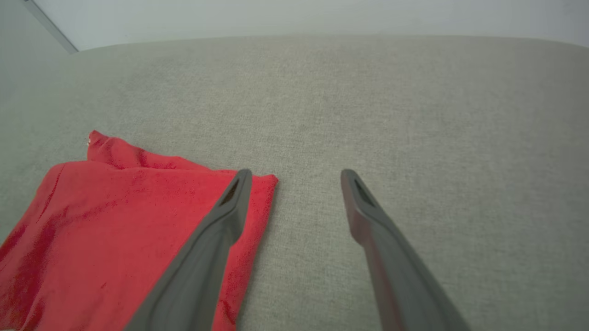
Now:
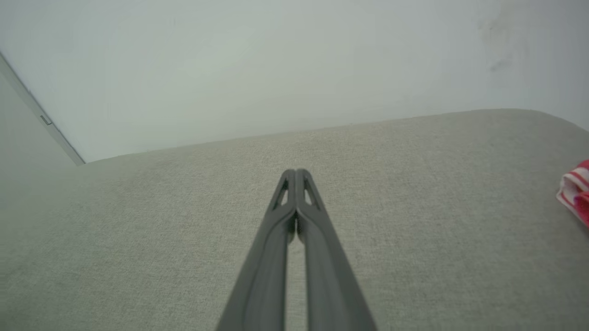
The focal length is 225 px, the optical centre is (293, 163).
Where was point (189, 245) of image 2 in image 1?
[203, 156]
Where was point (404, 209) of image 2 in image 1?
[431, 146]
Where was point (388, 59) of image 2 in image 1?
out of view
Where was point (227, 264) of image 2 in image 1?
hidden
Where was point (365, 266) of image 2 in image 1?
[380, 198]
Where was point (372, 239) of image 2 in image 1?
[392, 173]
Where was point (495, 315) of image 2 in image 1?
[495, 259]
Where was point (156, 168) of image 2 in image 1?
[157, 66]
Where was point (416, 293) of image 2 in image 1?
[426, 229]
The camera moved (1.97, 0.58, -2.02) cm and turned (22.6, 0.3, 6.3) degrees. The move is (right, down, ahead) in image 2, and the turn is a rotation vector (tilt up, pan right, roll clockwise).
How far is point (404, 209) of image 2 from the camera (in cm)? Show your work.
Same point in image 1: (431, 146)
Lens distortion: small
With the camera's turn undone = (431, 146) rotated by (-22.6, -0.3, -6.3) degrees = (437, 221)
Shift in x = 437 - 404 = 33 px
Pixels from centre = 437 - 293 = 144 px
Depth = (focal length · move right - pixels from centre · move ahead) / shift = (225 · 1.97 - 144 · (-2.02)) / 33 = (443.25 - (-290.88)) / 33 = 734.13 / 33 = 22.2 cm
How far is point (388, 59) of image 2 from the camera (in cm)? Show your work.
Same point in image 1: out of view, so can't triangulate
Depth ≈ 52.3 cm
